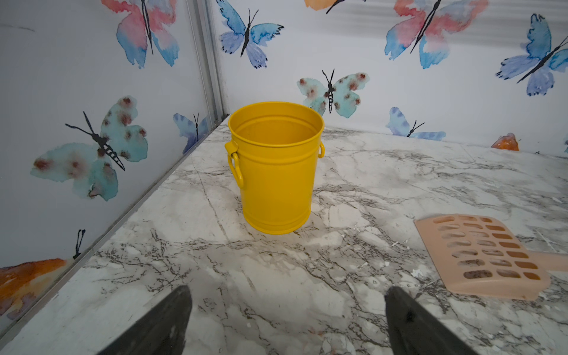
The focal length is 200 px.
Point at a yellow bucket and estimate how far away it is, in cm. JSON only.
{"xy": [273, 148], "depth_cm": 16.9}
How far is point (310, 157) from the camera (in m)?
0.191
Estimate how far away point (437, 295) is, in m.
0.195
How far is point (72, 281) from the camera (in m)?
0.192
